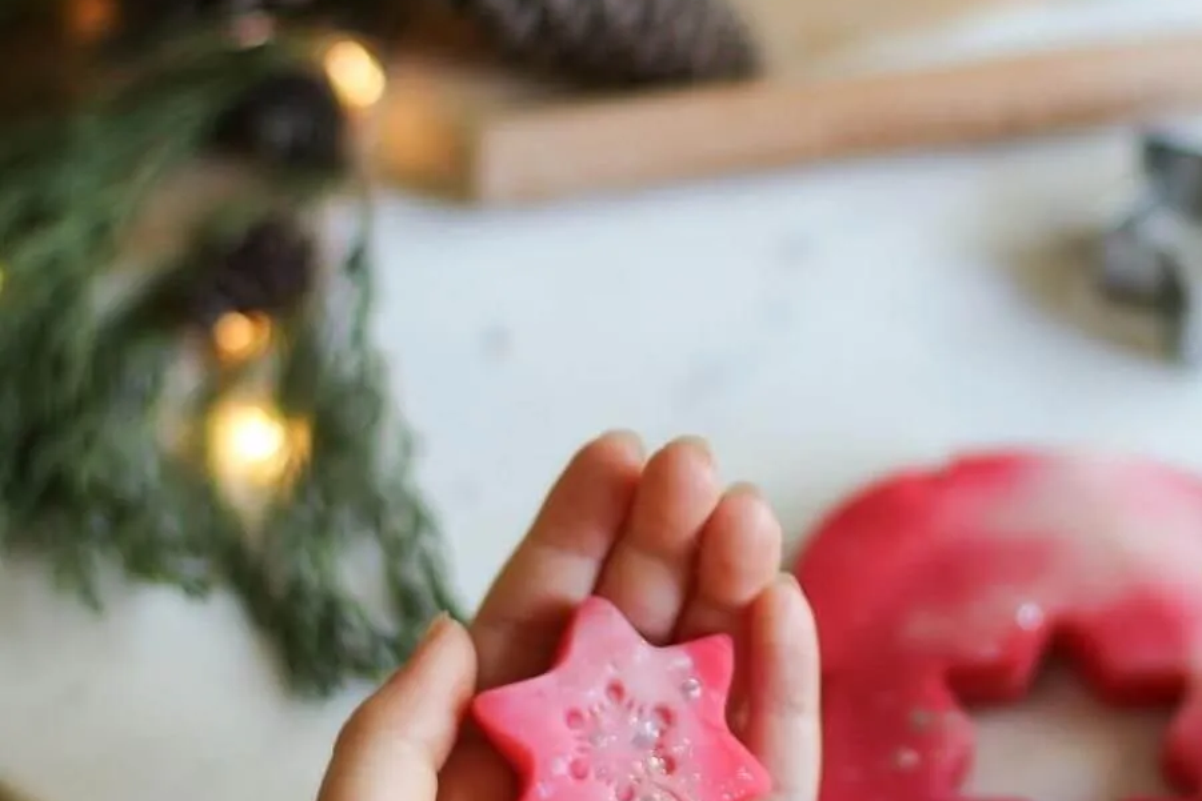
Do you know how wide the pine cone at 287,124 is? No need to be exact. roughly 3 cm
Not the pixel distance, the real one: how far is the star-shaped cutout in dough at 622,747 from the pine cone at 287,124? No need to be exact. Looks like 20 cm.
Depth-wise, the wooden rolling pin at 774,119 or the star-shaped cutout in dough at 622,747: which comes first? That's the star-shaped cutout in dough.
